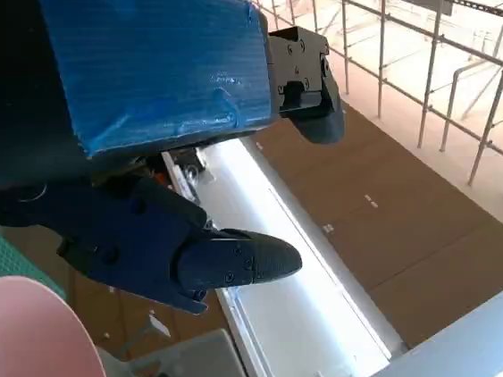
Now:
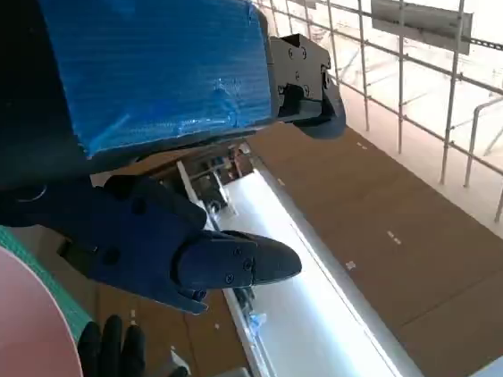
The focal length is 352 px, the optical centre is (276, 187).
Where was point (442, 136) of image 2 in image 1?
[421, 100]
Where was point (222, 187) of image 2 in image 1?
[199, 151]
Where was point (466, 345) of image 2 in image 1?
[436, 302]
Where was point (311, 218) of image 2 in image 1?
[289, 182]
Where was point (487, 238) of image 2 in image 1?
[460, 202]
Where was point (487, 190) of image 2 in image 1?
[462, 154]
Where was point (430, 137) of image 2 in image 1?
[409, 101]
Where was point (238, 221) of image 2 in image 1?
[216, 185]
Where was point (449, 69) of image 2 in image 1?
[431, 30]
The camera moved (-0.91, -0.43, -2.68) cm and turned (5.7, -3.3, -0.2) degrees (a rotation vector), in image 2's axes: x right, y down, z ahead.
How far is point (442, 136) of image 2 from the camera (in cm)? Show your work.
Same point in image 1: (421, 100)
Lens distortion: small
Corrected for the turn = (421, 100) rotated by (-5.7, 3.3, 0.2) degrees = (442, 135)
Shift in y = 135 - 136 = -1 px, too small to triangulate
Depth by eye ≈ 317.8 cm
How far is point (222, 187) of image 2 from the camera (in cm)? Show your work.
Same point in image 1: (199, 151)
Lens distortion: small
Corrected for the turn = (199, 151) rotated by (-5.7, 3.3, 0.2) degrees = (220, 186)
Shift in x = 220 - 222 = -2 px, too small to triangulate
Depth by eye ≈ 348.8 cm
